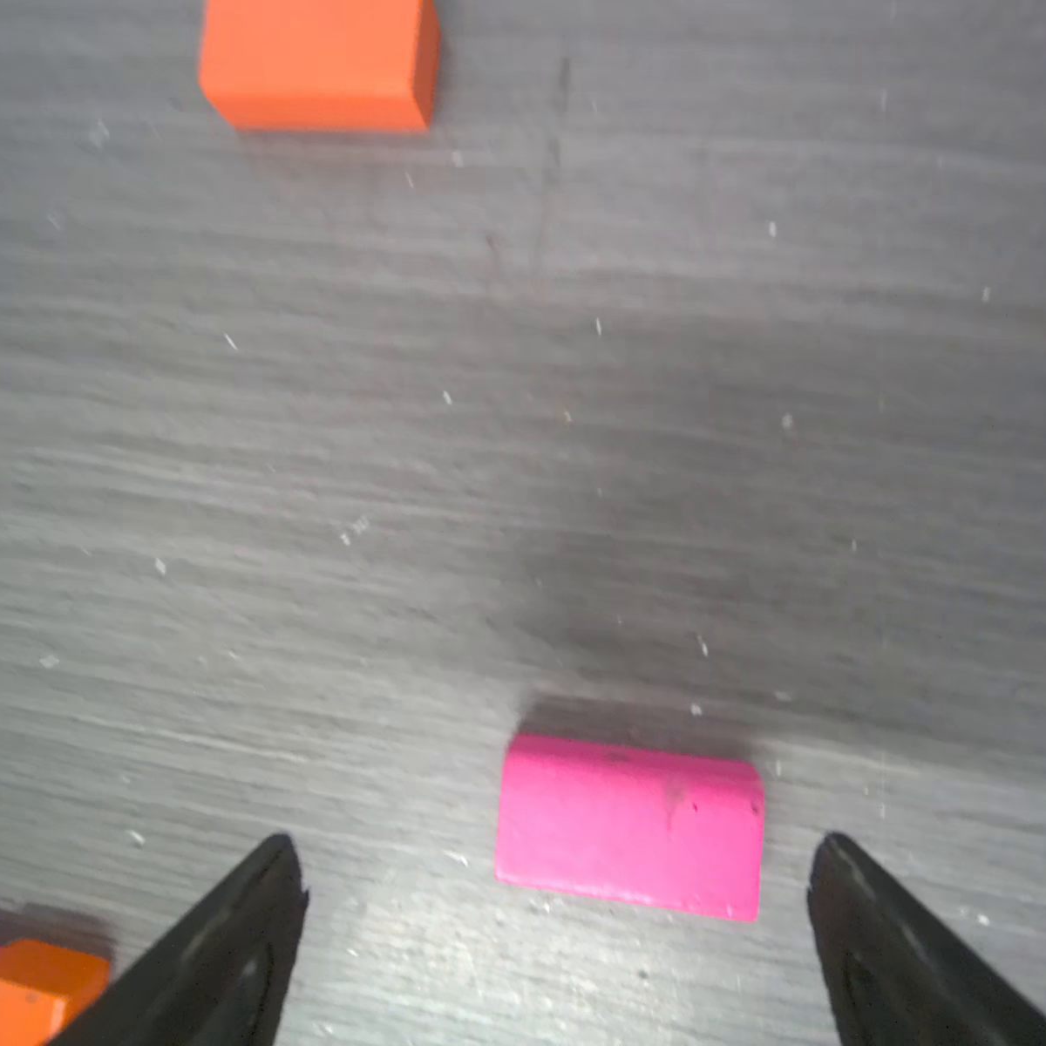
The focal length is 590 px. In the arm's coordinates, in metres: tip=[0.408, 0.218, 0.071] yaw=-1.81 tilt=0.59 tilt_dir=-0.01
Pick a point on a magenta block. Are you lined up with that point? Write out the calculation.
Magenta block: pixel (629, 825)
Where the gripper would land: (596, 786)
Gap right in the picture ≈ 0.007 m
Gap up in the picture ≈ -0.008 m
Picture right, in the arm's axes = (cos(yaw), sin(yaw)) = (cos(-1.81), sin(-1.81)) = (-0.237, -0.972)
Picture up, in the arm's axes = (-sin(yaw), cos(yaw)) = (0.972, -0.237)
Move = gap right × picture right + gap up × picture up = 0.007 × (-0.237, -0.972) + (-0.008) × (0.972, -0.237) = (-0.009, -0.005) m
Goal = tip + move = (0.408, 0.218) + (-0.009, -0.005) = (0.399, 0.213) m
Length of the move = √((-0.009)² + (-0.005)²) = 0.010 m
Lined up (within 0.02 m)? 0.010 < 0.02, so yes
